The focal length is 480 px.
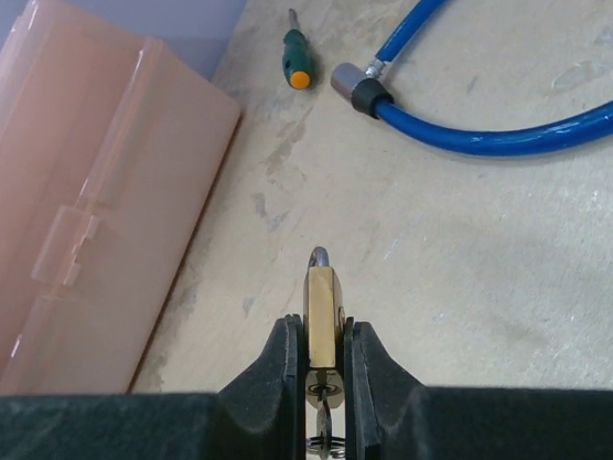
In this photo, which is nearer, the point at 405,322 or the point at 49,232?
the point at 405,322

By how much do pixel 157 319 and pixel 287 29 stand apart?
1.131ft

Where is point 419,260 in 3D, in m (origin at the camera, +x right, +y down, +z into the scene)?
(0.063, 0.017, 0.261)

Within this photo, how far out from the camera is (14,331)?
436 mm

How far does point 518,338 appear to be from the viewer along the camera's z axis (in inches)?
7.90

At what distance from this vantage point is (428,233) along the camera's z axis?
0.861ft

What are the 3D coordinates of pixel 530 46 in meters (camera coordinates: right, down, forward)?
(0.121, -0.099, 0.250)

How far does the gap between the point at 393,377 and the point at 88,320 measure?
44.1cm

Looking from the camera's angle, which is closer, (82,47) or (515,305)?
(515,305)

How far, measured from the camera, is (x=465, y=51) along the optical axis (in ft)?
0.950

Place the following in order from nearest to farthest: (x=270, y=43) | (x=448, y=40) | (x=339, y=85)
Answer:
(x=448, y=40)
(x=339, y=85)
(x=270, y=43)

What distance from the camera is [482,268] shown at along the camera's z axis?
0.228 metres

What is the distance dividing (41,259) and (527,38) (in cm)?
41.7

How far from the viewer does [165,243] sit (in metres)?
0.499

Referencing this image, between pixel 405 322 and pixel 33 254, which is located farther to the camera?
pixel 33 254

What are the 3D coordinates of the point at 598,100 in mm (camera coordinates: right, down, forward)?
(133, -59, 209)

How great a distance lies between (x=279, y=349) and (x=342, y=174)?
0.828 feet

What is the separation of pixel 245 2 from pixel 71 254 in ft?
1.503

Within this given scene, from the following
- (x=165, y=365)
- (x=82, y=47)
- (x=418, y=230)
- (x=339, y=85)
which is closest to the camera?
(x=418, y=230)

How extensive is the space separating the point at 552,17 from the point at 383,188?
0.133 m

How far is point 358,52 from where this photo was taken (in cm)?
39.0

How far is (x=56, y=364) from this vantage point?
1.497 feet

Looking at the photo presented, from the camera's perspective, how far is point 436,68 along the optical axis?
12.06 inches
